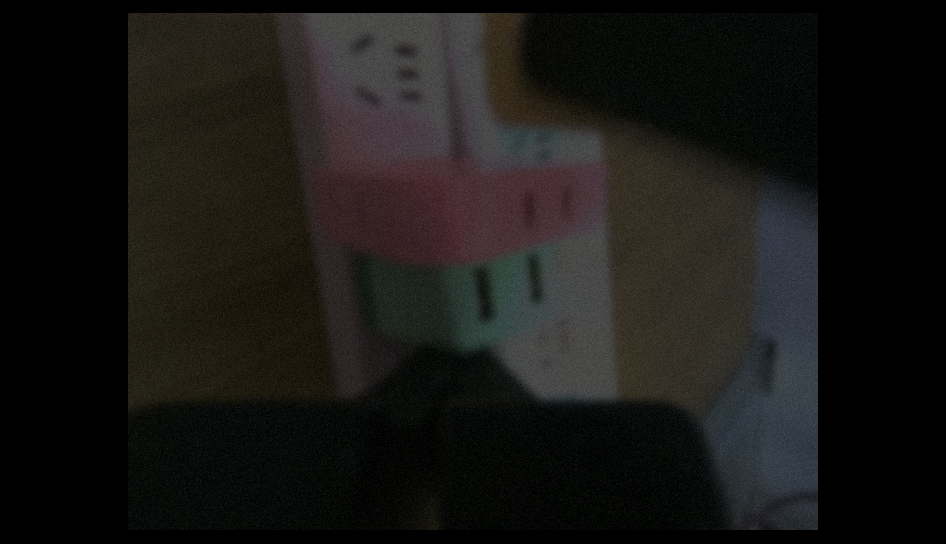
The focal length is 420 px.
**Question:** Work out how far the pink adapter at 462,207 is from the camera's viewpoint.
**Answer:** About 0.078 m.

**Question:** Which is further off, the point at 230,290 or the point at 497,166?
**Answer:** The point at 230,290.

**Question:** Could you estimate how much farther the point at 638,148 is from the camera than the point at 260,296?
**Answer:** About 0.138 m.

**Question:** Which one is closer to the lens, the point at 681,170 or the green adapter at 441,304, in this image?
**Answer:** The green adapter at 441,304.

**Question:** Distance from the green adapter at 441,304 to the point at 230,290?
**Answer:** About 0.073 m.

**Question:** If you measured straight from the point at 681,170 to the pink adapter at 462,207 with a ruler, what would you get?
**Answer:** About 0.294 m.

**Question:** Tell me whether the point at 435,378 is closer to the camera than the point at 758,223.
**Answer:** Yep.

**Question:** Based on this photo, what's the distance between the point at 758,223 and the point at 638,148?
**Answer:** About 0.319 m.

